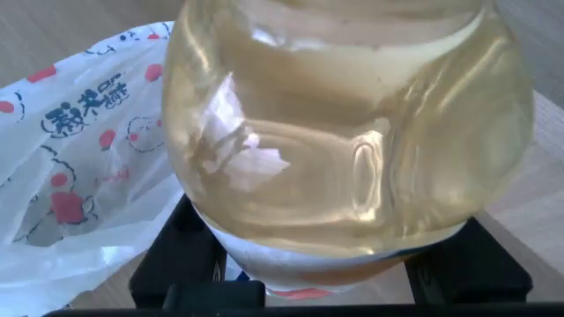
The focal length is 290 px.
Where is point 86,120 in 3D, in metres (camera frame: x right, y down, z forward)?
(-0.225, -0.043, 0.331)

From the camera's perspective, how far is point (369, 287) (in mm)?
387

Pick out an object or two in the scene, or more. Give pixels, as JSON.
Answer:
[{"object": "bottle", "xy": [353, 132]}]

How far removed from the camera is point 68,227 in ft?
1.106

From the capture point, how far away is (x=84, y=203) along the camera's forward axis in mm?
353

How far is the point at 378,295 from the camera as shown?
38.4cm

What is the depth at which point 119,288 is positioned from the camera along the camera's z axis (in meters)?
0.325

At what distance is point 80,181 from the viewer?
35.5 centimetres

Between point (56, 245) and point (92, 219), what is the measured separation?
8.2 cm

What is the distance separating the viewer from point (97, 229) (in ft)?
1.115

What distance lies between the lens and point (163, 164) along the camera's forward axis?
382 mm

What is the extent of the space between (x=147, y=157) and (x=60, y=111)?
10.8 centimetres

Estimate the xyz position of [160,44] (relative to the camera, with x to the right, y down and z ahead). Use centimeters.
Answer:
(-14.5, -13.7, 34.7)
